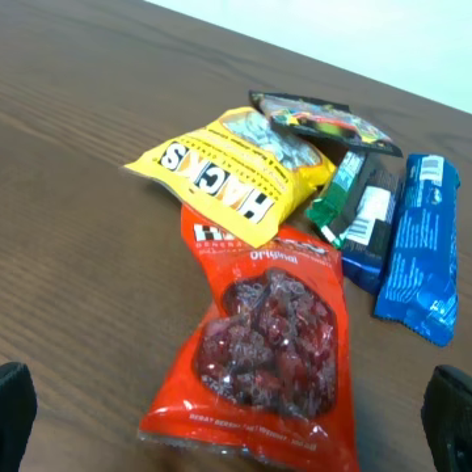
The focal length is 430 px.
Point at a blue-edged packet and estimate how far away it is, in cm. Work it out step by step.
Position in the image: (420, 296)
Opposite edges: (393, 240), (456, 254)
Size in pixels = √((456 - 393)² + (254 - 240)²) = 65 px
Real size ≈ 4.2 cm
Depth = focal length · real size / size in pixels = 430 · 4.2 / 65 = 27.8 cm
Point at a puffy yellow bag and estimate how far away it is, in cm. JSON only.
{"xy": [241, 169], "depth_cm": 28.9}
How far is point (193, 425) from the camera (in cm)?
19.2
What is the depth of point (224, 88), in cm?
47.2
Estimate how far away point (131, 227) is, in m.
0.304
